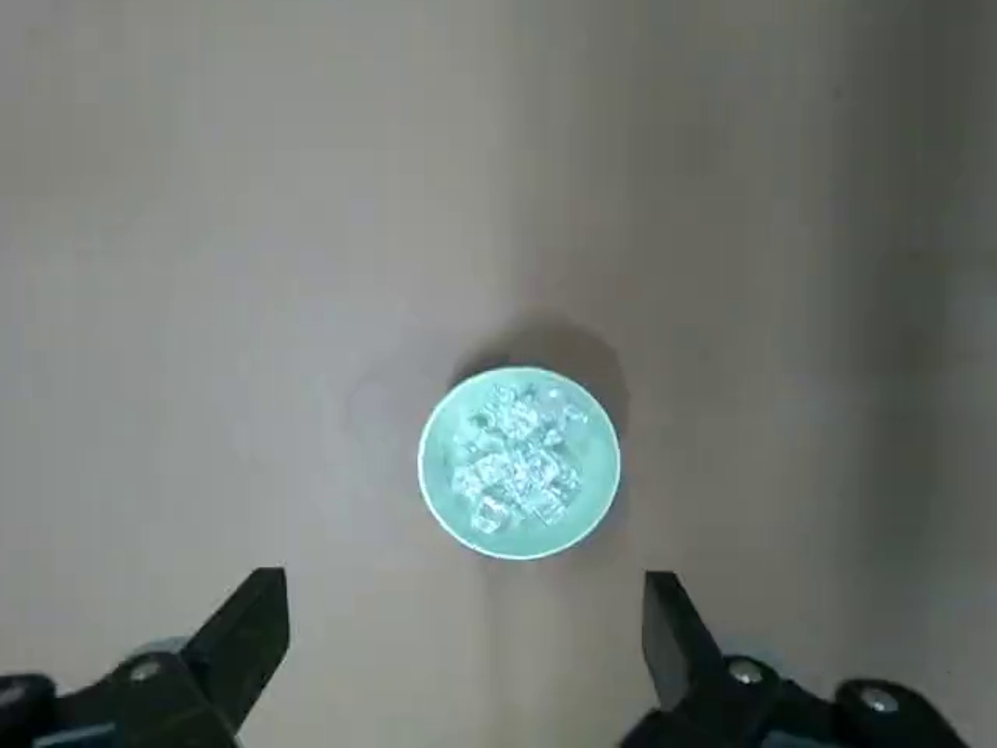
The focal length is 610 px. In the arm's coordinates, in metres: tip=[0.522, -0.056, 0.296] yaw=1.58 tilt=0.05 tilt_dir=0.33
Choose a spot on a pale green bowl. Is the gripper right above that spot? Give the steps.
Pale green bowl: pixel (594, 444)
Going straight down, the gripper lands at: (489, 390)
Gap right in the image ≈ 0.073 m
Gap up in the image ≈ -0.040 m
Image right, in the arm's axes = (cos(yaw), sin(yaw)) = (cos(1.58), sin(1.58)) = (-0.009, 1.000)
Image up, in the arm's axes = (-sin(yaw), cos(yaw)) = (-1.000, -0.009)
Move = gap right · image right + gap up · image up = 0.073 · (-0.009, 1.000) + (-0.040) · (-1.000, -0.009) = (0.039, 0.073) m
Target = tip + move = (0.522, -0.056) + (0.039, 0.073) = (0.561, 0.017) m
Distance to move = √(0.039² + 0.073²) = 0.083 m
Lined up (within 0.02 m)? 0.083 ≥ 0.02, so no
